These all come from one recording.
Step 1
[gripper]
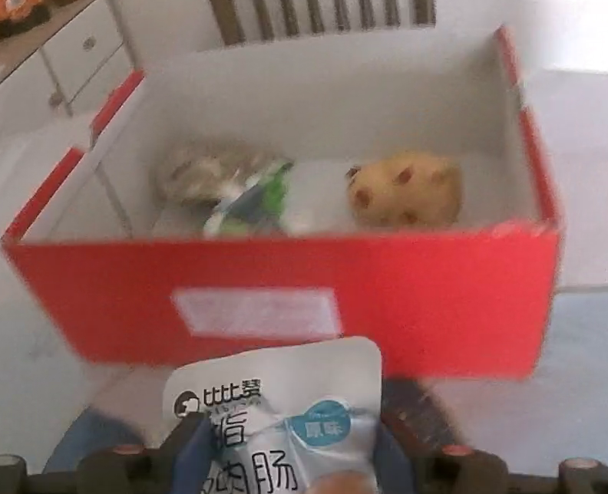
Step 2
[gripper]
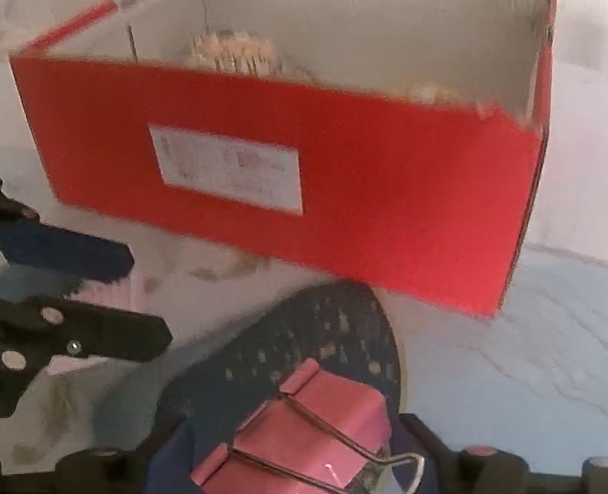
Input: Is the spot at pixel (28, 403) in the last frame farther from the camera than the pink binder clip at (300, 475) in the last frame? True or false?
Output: True
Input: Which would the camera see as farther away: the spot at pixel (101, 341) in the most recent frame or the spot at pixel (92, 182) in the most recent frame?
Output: spot at pixel (92, 182) in the most recent frame
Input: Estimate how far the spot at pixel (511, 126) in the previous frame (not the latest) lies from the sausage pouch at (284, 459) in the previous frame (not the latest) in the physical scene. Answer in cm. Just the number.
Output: 27.6
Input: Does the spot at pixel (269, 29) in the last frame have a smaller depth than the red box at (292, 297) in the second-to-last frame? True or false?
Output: False
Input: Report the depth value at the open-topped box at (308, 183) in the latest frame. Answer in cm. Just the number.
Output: 25.5
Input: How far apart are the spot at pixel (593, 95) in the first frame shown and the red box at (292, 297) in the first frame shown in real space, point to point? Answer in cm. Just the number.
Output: 37.5
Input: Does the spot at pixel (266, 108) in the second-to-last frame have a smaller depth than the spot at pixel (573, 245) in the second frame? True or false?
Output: False
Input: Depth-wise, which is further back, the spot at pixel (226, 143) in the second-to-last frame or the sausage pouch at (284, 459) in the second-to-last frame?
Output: spot at pixel (226, 143) in the second-to-last frame
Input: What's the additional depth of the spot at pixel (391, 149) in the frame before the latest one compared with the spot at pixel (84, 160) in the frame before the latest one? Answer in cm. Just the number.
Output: 8.5
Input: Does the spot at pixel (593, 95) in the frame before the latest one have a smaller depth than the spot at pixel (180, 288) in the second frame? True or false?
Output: False
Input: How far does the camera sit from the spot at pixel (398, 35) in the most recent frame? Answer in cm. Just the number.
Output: 40.2
